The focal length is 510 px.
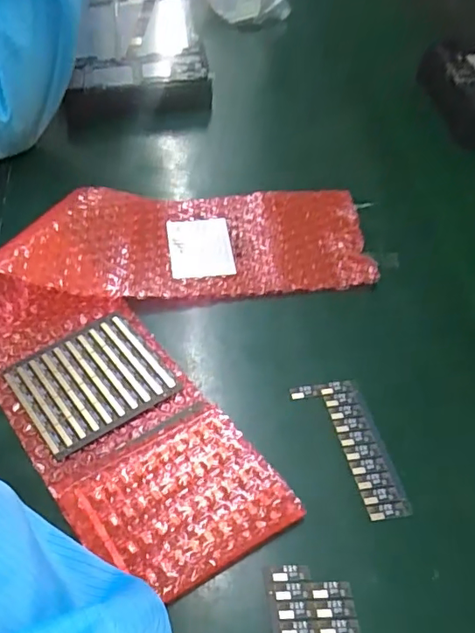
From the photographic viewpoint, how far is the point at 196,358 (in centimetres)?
36.6

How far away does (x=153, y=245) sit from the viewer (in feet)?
1.420

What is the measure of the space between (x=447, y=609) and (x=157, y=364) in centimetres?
22.6

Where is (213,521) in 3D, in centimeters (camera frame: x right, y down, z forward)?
(-1.3, 11.6, 27.1)

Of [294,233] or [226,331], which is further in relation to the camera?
[294,233]

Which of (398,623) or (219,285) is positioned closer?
(398,623)

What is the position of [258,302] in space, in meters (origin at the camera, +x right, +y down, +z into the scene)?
(0.012, -0.005, 0.409)

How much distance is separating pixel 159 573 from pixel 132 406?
0.116m

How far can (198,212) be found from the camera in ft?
1.543

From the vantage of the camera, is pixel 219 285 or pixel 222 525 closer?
pixel 222 525

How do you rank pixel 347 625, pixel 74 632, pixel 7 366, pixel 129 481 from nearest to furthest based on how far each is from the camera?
pixel 74 632 → pixel 347 625 → pixel 129 481 → pixel 7 366

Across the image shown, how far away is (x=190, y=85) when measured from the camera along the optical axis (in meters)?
0.594

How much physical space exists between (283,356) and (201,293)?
83mm

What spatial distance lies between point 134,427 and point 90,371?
56mm

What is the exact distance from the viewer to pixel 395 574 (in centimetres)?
27.5

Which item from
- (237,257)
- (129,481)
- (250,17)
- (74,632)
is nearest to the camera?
(74,632)

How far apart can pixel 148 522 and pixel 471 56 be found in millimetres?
594

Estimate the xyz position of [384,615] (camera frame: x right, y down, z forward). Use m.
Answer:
(0.080, 0.162, 0.262)

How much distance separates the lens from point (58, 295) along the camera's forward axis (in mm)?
391

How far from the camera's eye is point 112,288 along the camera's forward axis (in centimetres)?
38.9

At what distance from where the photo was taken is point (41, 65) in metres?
0.470

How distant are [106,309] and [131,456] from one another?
134 mm

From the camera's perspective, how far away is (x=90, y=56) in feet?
1.941
